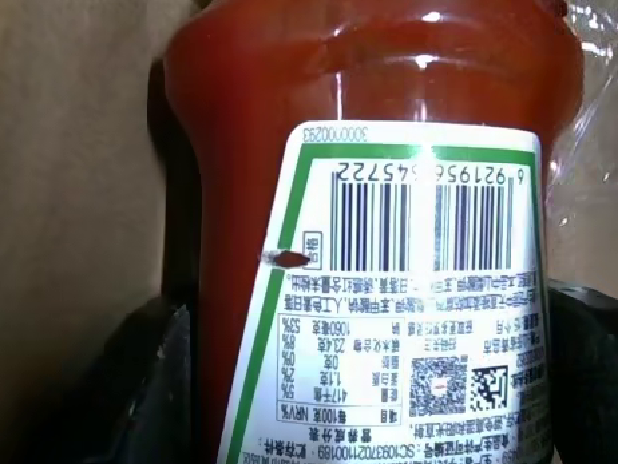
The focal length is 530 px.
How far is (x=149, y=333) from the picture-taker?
71mm

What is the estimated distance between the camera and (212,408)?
7.3 cm

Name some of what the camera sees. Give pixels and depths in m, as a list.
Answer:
- red bottle (372, 195): 0.066 m

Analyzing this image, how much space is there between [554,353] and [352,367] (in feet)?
0.117

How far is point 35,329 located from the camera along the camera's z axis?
0.083 meters

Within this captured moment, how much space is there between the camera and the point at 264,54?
0.068 metres

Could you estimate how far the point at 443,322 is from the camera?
67mm

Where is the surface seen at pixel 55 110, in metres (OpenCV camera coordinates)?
(-0.041, -0.019, 0.085)

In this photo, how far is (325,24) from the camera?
0.218 feet

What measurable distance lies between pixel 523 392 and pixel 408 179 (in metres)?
0.034

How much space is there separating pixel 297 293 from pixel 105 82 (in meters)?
0.052

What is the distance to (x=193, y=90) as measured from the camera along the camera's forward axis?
75 mm

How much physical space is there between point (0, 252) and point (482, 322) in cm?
7.1

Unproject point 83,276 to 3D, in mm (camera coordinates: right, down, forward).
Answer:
(-38, 7, 88)

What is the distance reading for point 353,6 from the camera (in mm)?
66
